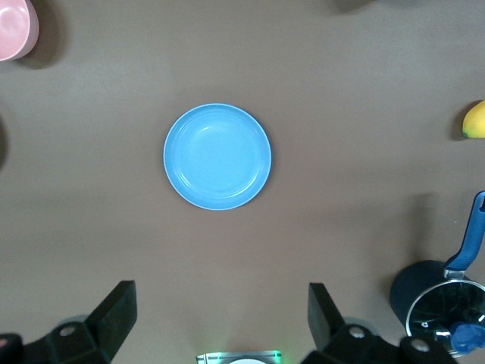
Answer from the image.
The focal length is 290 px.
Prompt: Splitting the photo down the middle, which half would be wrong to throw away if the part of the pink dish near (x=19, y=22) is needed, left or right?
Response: left

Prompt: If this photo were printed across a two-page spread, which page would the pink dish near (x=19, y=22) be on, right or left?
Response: left

